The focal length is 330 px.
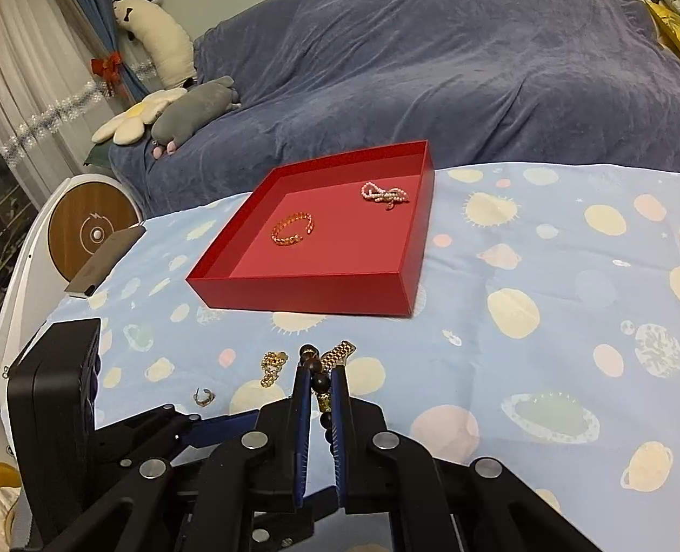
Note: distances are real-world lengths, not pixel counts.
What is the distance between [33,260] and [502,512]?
1382mm

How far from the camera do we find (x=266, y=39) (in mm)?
1239

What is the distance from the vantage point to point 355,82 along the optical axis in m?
0.958

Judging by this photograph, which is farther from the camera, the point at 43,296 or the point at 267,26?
the point at 267,26

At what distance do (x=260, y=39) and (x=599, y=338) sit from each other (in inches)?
65.78

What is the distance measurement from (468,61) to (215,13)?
4.674ft

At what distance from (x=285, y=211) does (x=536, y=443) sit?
425 mm

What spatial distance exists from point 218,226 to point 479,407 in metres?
0.462

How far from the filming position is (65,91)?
1.075 meters

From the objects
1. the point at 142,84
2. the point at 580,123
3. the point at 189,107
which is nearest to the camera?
the point at 580,123

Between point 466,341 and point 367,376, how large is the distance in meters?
0.081

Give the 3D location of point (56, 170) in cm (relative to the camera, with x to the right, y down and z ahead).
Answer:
(-138.1, -54.6, 113.3)

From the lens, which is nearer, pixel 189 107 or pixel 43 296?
pixel 43 296

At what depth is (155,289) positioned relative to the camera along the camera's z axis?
0.444 metres

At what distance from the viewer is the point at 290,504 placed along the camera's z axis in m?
0.064

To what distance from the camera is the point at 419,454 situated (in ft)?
0.236

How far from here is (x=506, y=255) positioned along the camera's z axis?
284 millimetres

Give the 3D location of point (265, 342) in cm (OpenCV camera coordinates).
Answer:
(-7.0, 6.2, 30.3)

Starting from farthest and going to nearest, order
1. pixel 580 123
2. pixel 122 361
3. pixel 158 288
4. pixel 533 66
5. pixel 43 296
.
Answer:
pixel 43 296, pixel 533 66, pixel 580 123, pixel 158 288, pixel 122 361

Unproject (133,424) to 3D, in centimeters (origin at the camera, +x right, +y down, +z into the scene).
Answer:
(-13.3, 9.6, 16.9)

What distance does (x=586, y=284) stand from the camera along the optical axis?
23.0cm

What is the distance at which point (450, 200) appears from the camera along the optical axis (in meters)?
0.375

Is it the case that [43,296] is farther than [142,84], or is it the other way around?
[142,84]
